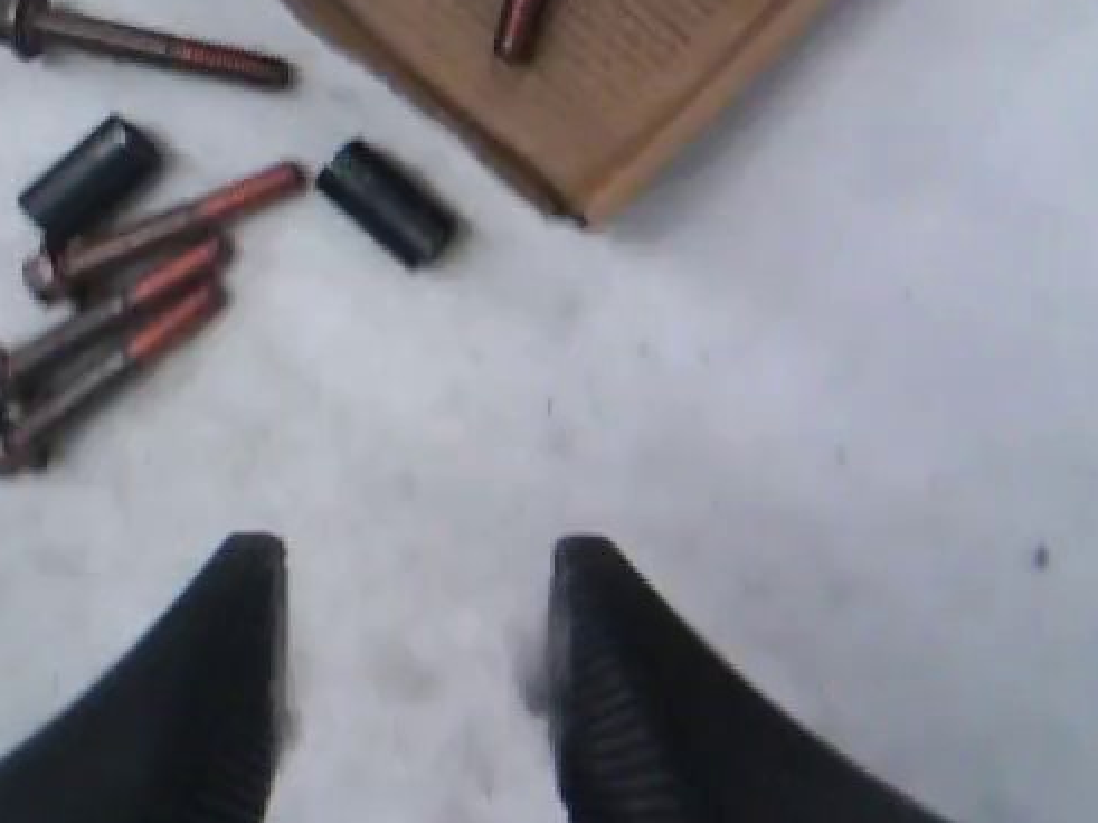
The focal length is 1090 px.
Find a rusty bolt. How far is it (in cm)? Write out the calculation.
Position in the image: (61, 273)
Edges: (27, 286), (299, 165)
Size in pixels = √((299 - 27)² + (286 - 165)²) = 298 px
Real size ≈ 7.4 cm
Depth = focal length · real size / size in pixels = 1090 · 7.4 / 298 = 27.1 cm
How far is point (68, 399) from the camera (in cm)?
27.8
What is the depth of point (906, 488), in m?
0.261
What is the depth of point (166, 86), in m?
0.282
